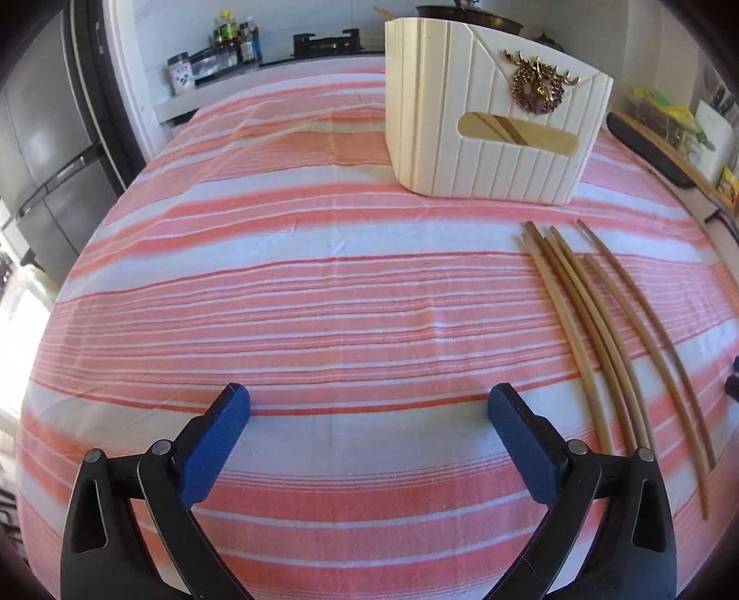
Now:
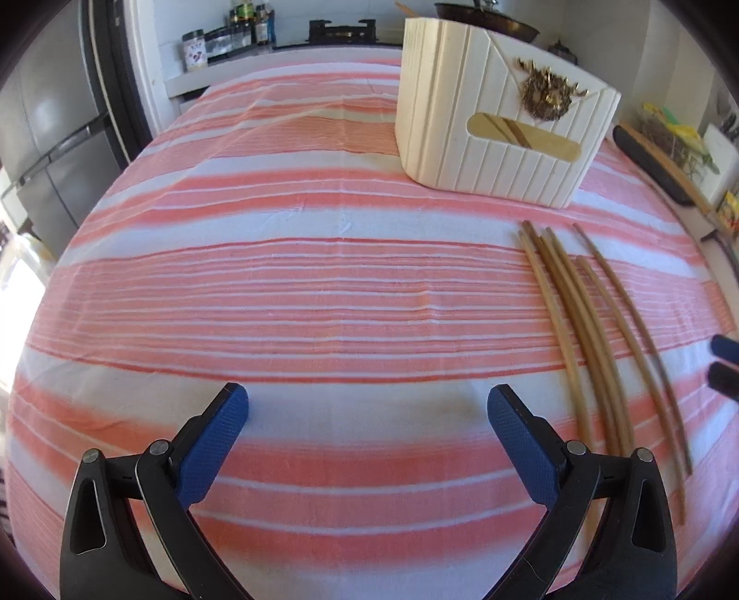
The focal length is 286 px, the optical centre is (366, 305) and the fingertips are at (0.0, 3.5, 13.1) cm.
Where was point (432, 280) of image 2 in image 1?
[433, 295]
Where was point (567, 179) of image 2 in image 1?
[567, 174]
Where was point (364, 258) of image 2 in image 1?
[361, 277]
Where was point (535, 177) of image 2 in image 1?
[534, 174]
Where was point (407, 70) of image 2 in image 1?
[391, 74]
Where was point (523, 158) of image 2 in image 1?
[519, 156]
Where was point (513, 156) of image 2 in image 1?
[509, 154]
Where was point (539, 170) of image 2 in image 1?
[537, 167]
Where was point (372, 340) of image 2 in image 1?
[374, 365]
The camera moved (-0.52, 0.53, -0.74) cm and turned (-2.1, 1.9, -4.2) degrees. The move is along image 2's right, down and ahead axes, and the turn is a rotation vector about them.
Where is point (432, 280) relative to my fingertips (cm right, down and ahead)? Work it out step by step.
Match in image 1: (433, 295)
Lens distortion: small
Without the rotation = (433, 295) rotated by (2.1, -1.9, 4.2) degrees = (424, 289)
Disparity in y = 289 − 280 = 9 px, too small to triangulate
Estimated depth ≈ 14.7 cm
Right of the camera = (x − centre x) × depth / focal length = (432 − 366) × 14.7 / 286 = 3.4 cm
Down from the camera = (y − centre y) × depth / focal length = (280 − 305) × 14.7 / 286 = -1.3 cm
From the fingertips = (right, down, depth) − fingertips = (3.4, -1.3, 14.7) − (0.0, 3.5, 13.1) = (3.4, -4.8, 1.6) cm
Between the fingers? no
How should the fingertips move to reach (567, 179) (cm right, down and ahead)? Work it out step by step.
Match in image 1: (567, 174)
Lens distortion: too large to triangulate
Estimated depth ≈ 17.0 cm
Right of the camera ≈ 16.1 cm
Down from the camera ≈ -10.1 cm
From the fingertips = (right, down, depth) − fingertips = (16.1, -10.1, 17.0) − (0.0, 3.5, 13.1) = (16.1, -13.6, 3.9) cm
Between the fingers? no
